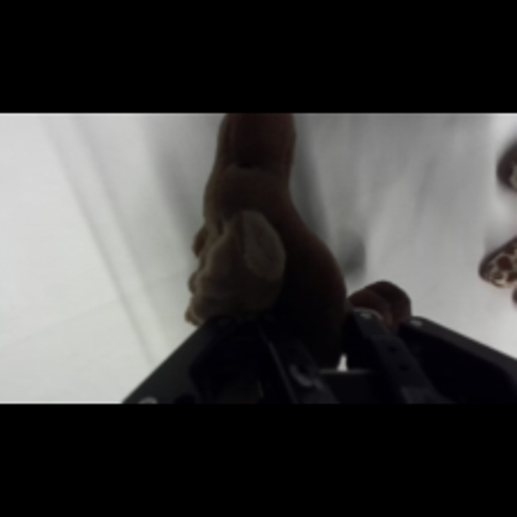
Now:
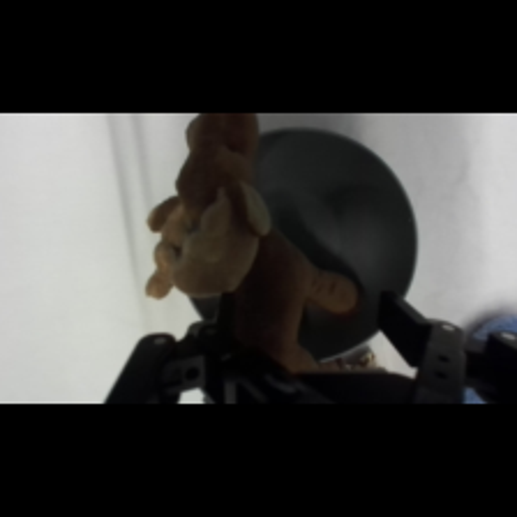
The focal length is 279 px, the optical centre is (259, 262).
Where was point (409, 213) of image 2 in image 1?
out of view
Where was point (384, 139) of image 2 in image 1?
out of view
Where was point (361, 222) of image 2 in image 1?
out of view
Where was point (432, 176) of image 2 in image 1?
out of view
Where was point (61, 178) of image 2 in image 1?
out of view
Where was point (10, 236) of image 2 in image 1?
out of view
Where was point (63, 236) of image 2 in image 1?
out of view
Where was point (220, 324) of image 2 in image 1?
on the gripper
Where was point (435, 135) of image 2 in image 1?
out of view
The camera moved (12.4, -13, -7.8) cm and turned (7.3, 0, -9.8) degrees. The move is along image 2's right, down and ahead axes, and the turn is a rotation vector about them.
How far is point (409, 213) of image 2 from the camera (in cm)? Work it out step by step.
Match in image 1: out of view, so can't triangulate
Depth by eye ≈ 20.0 cm
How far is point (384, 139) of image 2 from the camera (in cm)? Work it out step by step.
Match in image 1: out of view, so can't triangulate
Depth by eye ≈ 25.0 cm
